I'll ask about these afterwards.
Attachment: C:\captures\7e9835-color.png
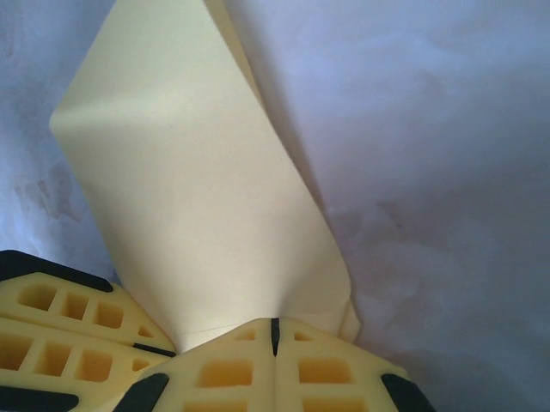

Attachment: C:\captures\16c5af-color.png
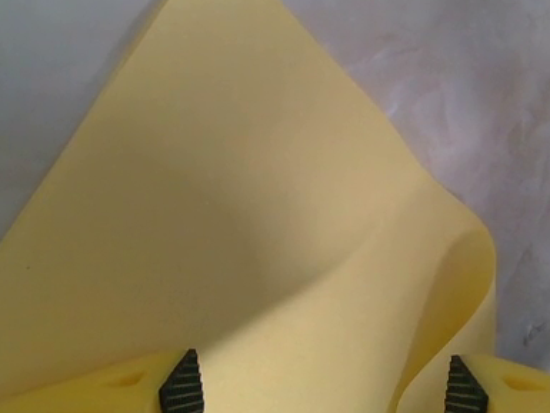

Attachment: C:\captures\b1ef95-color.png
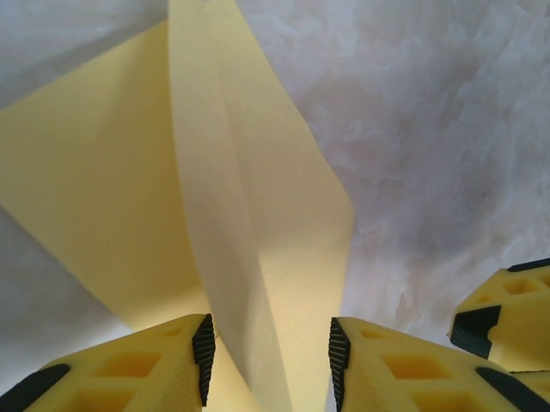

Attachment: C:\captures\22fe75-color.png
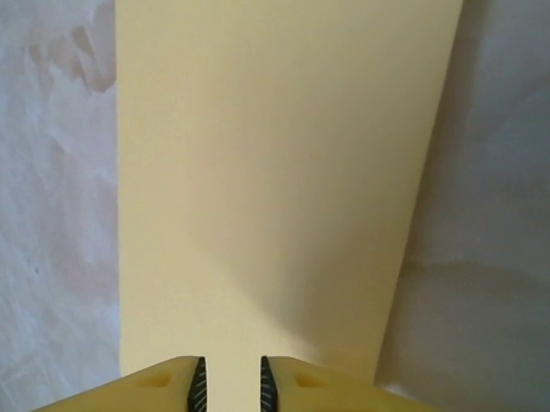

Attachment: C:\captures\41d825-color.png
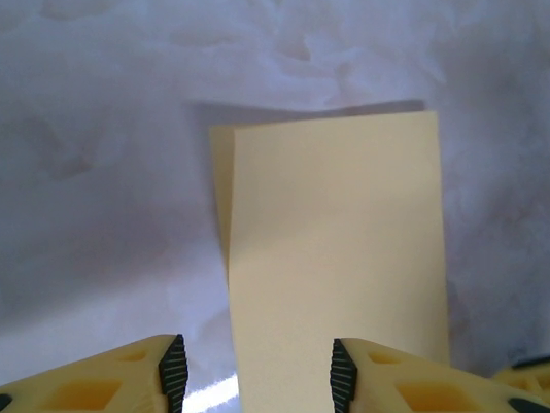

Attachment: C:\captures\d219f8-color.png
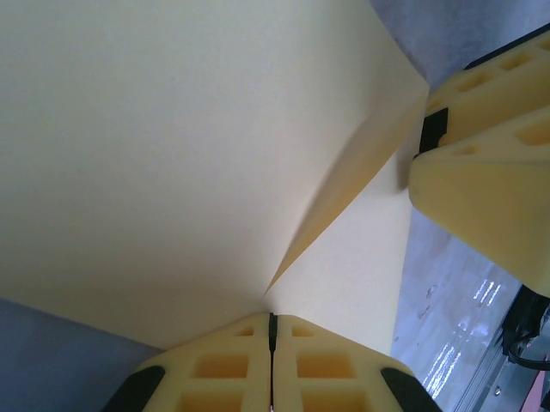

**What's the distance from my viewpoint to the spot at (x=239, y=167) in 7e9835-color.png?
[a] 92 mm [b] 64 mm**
a

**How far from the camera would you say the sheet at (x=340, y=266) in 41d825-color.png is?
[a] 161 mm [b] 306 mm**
a

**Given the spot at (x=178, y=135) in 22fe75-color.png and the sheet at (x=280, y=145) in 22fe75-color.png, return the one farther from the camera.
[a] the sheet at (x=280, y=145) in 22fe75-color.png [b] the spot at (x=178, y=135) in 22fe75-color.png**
b

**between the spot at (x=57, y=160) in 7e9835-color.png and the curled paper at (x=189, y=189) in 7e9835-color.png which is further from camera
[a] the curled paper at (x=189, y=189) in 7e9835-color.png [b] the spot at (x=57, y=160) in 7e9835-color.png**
b

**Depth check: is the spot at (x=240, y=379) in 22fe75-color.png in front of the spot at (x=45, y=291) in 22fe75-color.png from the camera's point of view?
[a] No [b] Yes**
b

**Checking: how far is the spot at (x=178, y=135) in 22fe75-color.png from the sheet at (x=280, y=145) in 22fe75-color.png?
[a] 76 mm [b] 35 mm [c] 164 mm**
b

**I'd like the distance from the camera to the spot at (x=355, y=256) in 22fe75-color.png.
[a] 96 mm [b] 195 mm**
a

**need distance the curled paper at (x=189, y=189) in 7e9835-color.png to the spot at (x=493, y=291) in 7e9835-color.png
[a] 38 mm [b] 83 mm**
b

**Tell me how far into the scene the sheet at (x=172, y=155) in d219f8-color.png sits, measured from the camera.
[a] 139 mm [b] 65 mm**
b

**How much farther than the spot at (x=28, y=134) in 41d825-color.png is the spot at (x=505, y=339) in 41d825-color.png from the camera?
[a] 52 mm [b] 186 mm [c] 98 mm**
c

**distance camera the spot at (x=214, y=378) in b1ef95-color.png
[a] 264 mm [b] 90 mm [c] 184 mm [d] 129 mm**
d

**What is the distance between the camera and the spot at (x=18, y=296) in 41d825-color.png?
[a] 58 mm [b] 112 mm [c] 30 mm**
b

